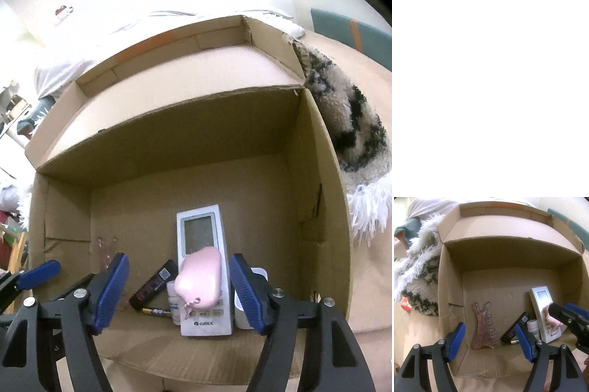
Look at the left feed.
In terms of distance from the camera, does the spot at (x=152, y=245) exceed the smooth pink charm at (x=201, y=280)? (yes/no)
Yes.
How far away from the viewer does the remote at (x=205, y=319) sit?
About 128 mm.
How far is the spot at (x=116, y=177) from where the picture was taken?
About 222 mm.
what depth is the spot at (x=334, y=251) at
About 86 mm.
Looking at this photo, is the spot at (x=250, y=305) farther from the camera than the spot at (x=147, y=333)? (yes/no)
No.
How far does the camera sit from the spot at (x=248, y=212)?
About 184 mm.
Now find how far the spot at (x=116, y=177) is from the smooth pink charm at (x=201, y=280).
About 167 mm.
